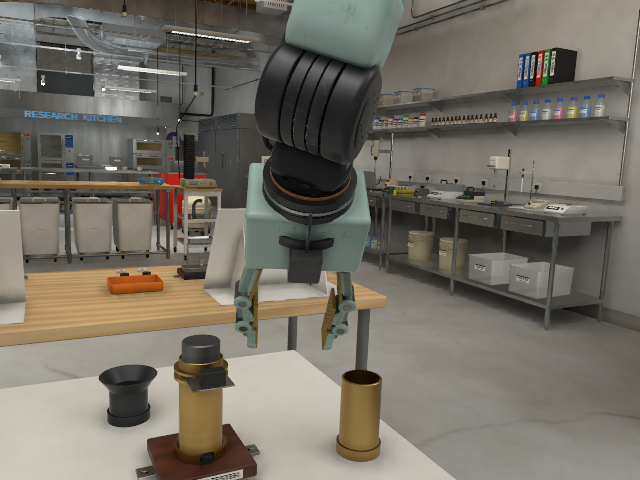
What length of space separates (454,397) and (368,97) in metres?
2.824

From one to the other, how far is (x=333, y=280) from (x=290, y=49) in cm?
147.6

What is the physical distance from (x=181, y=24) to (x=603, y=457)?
27.875ft

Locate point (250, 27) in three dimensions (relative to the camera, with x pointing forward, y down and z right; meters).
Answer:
(9.104, -3.547, -1.160)

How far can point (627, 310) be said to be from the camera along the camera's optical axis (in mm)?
4426

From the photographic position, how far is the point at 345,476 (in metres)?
0.718

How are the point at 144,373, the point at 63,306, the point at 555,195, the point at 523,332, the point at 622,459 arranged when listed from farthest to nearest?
the point at 555,195, the point at 523,332, the point at 622,459, the point at 63,306, the point at 144,373

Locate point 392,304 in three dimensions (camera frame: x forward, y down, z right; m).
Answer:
(4.884, 0.578, 0.649)

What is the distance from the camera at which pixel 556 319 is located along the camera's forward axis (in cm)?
460.8

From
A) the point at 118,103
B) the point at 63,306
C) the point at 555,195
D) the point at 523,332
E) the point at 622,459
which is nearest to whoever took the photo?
the point at 63,306

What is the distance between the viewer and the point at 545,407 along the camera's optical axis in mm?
2906

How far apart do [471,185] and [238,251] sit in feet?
15.584

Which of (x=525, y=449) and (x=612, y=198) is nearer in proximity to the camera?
(x=525, y=449)

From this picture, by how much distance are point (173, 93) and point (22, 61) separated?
371.3 centimetres

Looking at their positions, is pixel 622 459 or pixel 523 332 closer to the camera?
pixel 622 459

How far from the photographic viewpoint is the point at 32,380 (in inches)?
117.79

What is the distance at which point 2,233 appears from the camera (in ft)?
4.289

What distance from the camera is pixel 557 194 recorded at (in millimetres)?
4941

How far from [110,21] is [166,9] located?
103.5 centimetres

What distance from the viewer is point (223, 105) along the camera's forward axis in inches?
553.97

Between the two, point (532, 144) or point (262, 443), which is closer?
point (262, 443)

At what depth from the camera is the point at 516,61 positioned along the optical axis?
17.638 ft

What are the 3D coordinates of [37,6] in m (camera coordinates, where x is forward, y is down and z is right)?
(8.027, -3.436, -4.157)
